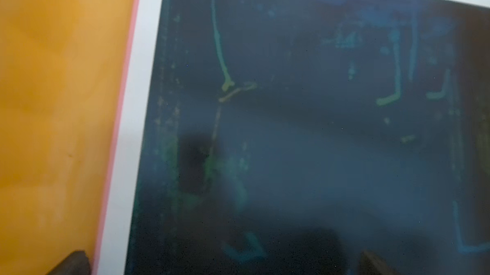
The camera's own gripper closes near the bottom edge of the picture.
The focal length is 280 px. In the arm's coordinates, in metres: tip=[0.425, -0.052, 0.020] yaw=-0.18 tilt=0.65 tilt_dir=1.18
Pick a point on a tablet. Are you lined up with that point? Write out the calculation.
Tablet: pixel (337, 120)
Spot straight below the gripper: (224, 264)
Gap right in the picture ≈ 0.043 m
Gap up in the picture ≈ 0.048 m
Picture right, in the arm's axes = (cos(yaw), sin(yaw)) = (cos(-0.18), sin(-0.18)) = (0.984, -0.179)
Picture up, in the arm's axes = (-sin(yaw), cos(yaw)) = (0.179, 0.984)
Move = gap right × picture right + gap up × picture up = 0.043 × (0.984, -0.179) + 0.048 × (0.179, 0.984) = (0.051, 0.040) m
Goal = tip + move = (0.425, -0.052) + (0.051, 0.040) = (0.476, -0.012) m
Distance to move = √(0.051² + 0.040²) = 0.065 m
Lined up (within 0.02 m)? 0.065 ≥ 0.02, so no
